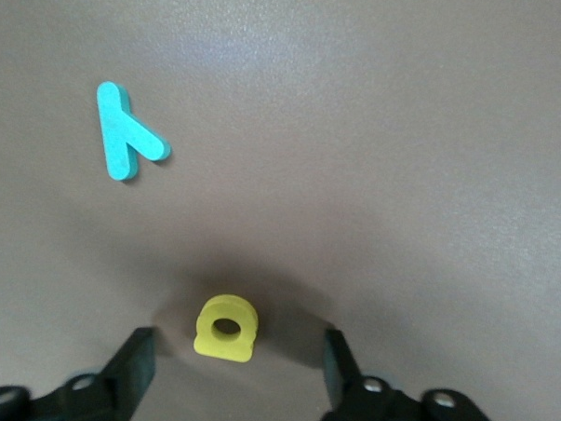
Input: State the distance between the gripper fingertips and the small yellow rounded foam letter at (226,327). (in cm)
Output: about 1.8 centimeters
